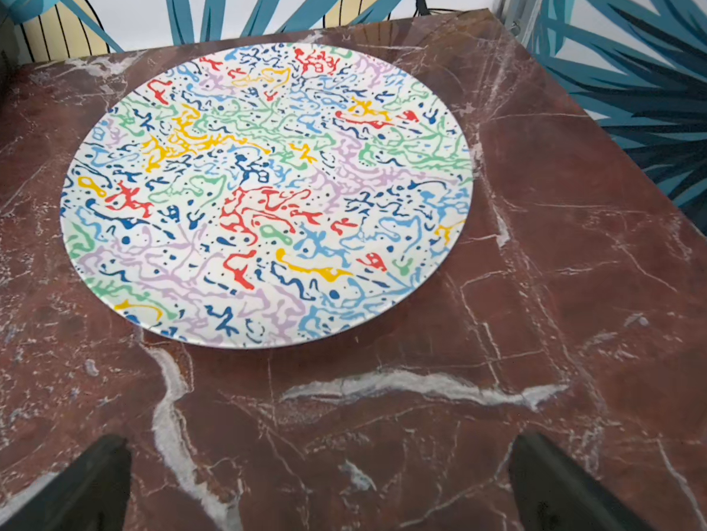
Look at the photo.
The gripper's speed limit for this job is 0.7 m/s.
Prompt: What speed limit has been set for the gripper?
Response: The gripper's speed limit is 0.7 m/s.

Prompt: camera to the point at (621, 306) distance pls
[inches]
Response: 8.8 in

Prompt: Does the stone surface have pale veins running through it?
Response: Yes, it does.

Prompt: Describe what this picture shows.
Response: A round white plate with a colourful squiggly pattern sits on a reddish-brown marble surface, with leafy patterned artwork behind it and two dark, blurry gripper tips at the bottom.

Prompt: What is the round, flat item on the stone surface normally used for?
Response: It looks like a plate or platter, which is normally used for serving or holding food.

Prompt: I'm checking: the spot at pixel (26, 281) further than 20 in from the camera? (Y/N)
Response: N

